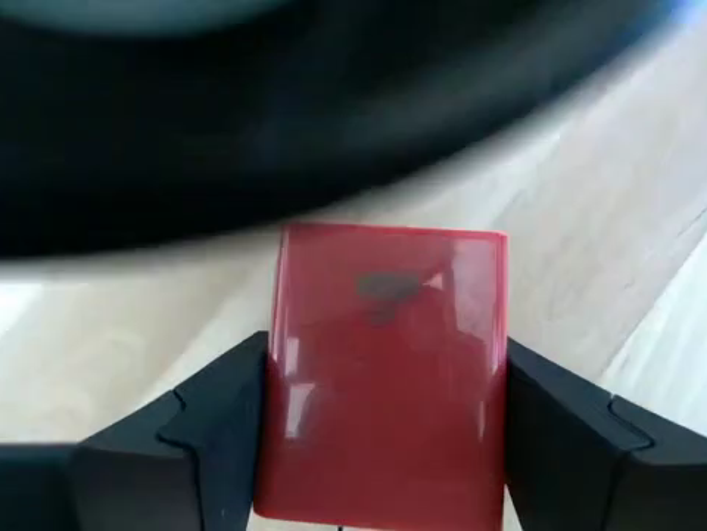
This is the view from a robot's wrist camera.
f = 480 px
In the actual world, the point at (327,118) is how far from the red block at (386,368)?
about 77 millimetres
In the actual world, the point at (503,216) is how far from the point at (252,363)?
about 86 millimetres
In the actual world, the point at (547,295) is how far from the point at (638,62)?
about 76 millimetres
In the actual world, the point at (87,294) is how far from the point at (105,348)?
about 17 millimetres
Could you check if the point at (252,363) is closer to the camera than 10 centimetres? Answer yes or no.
yes
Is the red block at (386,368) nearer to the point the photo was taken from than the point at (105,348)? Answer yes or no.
yes
